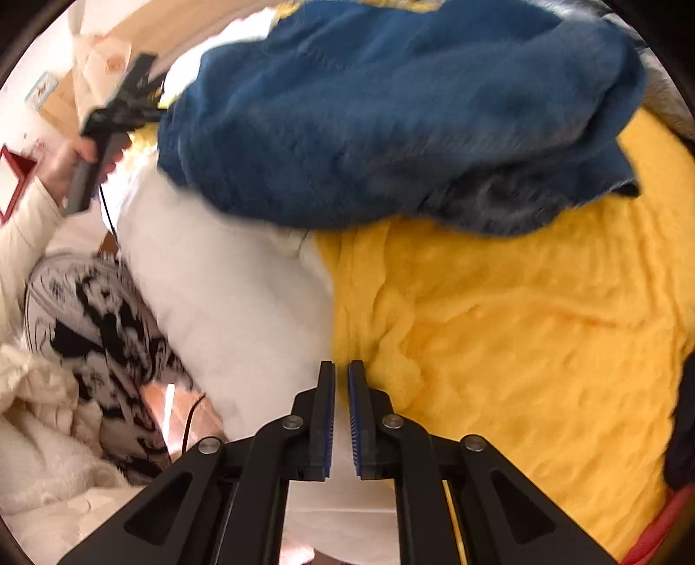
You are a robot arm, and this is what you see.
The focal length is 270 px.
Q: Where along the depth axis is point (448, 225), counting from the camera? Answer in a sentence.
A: The distance from the camera to point (448, 225) is 4.5 inches.
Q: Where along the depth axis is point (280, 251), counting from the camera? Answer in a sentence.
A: The distance from the camera to point (280, 251) is 5.9 inches.
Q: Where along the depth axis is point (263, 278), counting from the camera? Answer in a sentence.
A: The distance from the camera to point (263, 278) is 5.8 inches.
